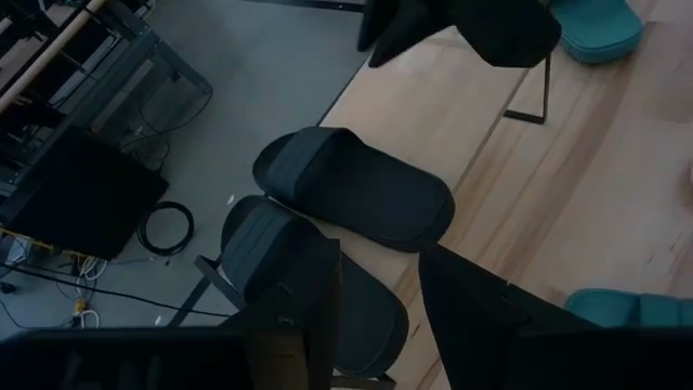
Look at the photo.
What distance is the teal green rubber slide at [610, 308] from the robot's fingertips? 33.4cm
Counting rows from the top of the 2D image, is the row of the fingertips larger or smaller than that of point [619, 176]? larger
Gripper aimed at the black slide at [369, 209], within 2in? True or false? false
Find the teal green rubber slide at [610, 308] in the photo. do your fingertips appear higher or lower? higher
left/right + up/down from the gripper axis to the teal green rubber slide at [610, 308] 23.7cm right, then 15.4cm down
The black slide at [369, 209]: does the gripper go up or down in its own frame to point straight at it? down
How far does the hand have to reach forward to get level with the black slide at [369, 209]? 23.1cm
